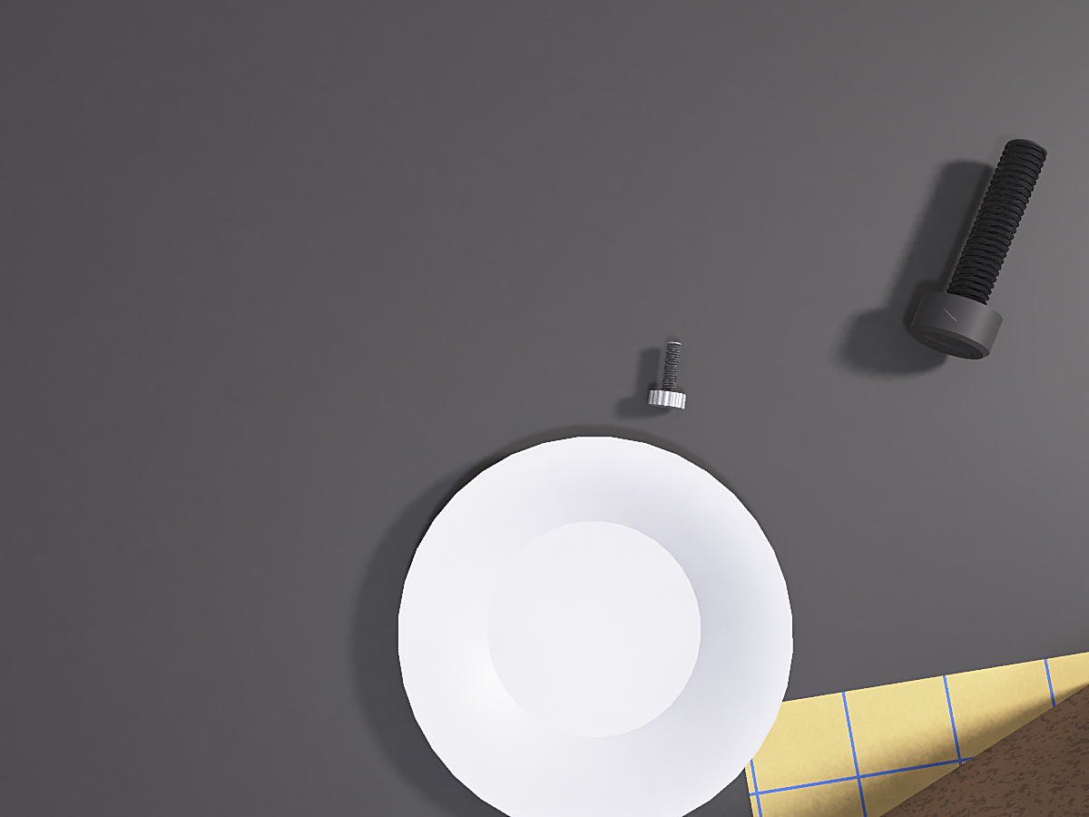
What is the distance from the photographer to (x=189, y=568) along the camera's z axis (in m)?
0.390

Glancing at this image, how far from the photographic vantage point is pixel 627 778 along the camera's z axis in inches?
14.65

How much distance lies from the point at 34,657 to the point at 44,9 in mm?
265

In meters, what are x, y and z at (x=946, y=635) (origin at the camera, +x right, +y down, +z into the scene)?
(0.159, 0.090, 0.385)

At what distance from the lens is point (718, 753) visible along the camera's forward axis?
369mm

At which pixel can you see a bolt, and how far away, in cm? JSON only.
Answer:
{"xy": [980, 261], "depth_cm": 37.3}

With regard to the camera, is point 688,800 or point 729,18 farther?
point 729,18

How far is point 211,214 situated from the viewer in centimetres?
39.8

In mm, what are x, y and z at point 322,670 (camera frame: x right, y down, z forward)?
(-88, 104, 387)

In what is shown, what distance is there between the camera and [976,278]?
0.371 m

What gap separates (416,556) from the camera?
14.67 inches

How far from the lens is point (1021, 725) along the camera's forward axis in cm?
38.2

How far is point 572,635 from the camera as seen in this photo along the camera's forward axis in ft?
1.255

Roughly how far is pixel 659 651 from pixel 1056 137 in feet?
0.859

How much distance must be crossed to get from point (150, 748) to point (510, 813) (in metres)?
0.146

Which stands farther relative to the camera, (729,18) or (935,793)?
(729,18)

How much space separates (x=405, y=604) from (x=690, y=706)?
117 millimetres
